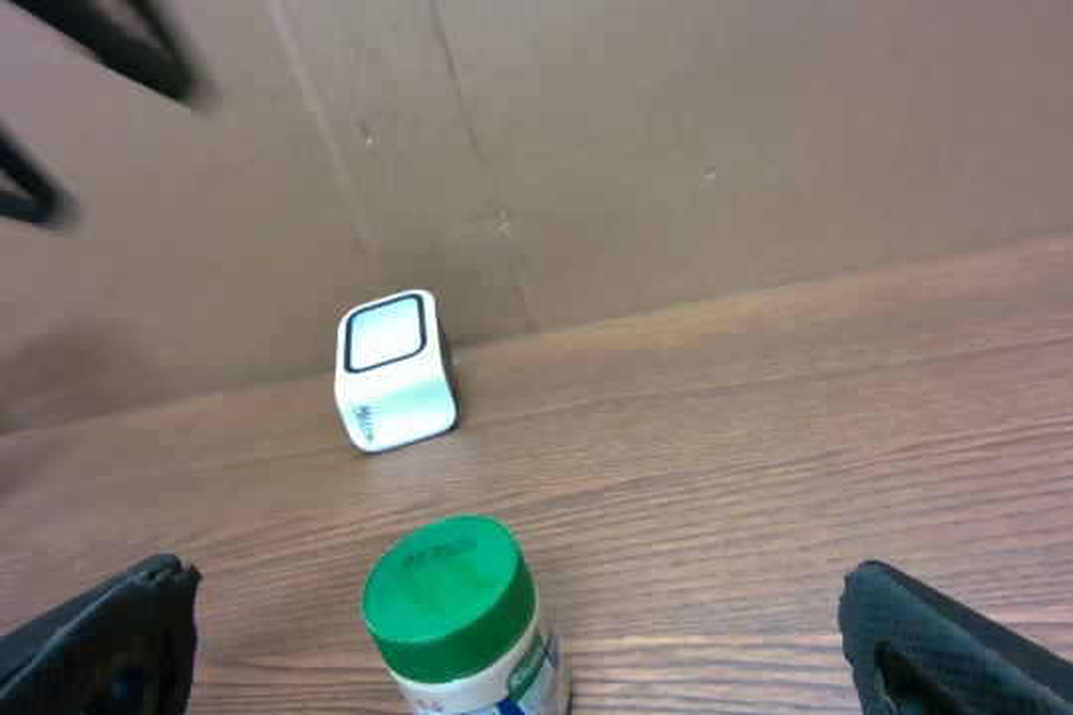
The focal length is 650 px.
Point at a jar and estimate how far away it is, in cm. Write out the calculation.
Pixel: (450, 604)
Edges: (387, 665), (539, 600)
Size in the image = √((539 − 387)² + (665 − 600)²) = 165 px
True size ≈ 6.1 cm
Distance = focal length × true size ÷ size in the image = 650 × 6.1 ÷ 165 = 24.0 cm
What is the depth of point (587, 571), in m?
0.35
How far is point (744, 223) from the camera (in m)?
0.58
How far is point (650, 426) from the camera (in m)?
0.46
